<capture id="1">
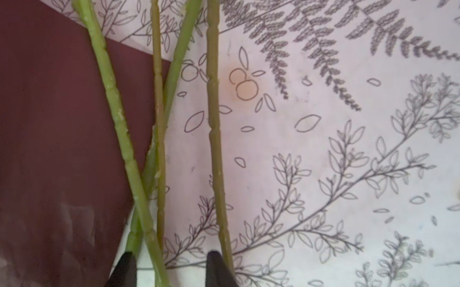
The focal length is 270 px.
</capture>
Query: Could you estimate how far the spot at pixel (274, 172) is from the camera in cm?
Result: 11.8
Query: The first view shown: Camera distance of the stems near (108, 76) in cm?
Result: 9.8
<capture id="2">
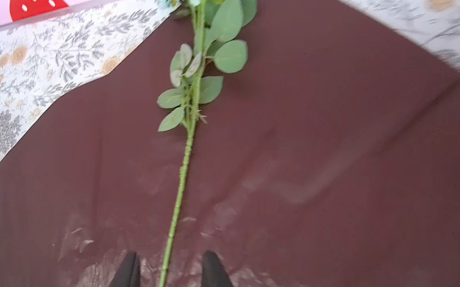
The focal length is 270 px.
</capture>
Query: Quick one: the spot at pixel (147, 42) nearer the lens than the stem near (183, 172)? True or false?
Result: false
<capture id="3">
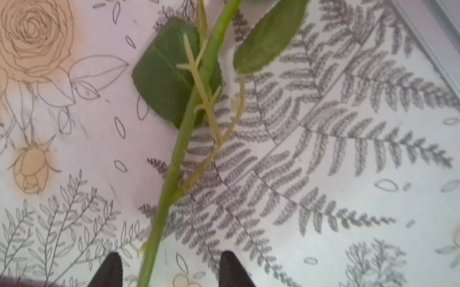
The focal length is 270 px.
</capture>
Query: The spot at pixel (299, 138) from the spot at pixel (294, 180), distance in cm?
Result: 1.6
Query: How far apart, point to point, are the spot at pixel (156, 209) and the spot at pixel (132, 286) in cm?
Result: 3.3
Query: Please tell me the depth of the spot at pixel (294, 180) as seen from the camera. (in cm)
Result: 11.8
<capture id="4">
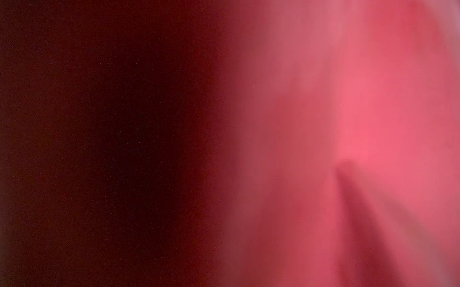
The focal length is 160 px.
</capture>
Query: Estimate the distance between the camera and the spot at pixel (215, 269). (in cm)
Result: 5.1
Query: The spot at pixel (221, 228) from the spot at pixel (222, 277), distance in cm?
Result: 1.4
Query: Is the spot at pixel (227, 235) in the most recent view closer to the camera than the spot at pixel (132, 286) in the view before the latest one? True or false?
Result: true
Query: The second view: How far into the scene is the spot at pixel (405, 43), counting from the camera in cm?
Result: 27.8
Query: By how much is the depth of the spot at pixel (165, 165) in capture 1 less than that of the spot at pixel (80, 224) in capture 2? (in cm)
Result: 18.1
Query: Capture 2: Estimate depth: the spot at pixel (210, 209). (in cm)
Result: 27.0
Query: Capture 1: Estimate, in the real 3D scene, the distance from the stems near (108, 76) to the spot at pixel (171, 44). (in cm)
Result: 2.9
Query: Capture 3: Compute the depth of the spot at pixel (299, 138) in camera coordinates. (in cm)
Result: 11.6
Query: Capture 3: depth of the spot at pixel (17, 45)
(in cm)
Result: 9.6
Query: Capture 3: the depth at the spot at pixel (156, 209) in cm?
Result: 11.2
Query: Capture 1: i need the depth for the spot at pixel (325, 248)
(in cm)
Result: 12.4
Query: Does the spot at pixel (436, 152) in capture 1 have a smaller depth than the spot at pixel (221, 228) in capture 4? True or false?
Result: false
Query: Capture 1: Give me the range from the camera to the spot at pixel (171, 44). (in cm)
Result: 10.6
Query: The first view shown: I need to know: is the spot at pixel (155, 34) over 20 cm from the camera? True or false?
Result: false
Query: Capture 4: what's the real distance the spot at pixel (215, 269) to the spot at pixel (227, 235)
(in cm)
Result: 1.0
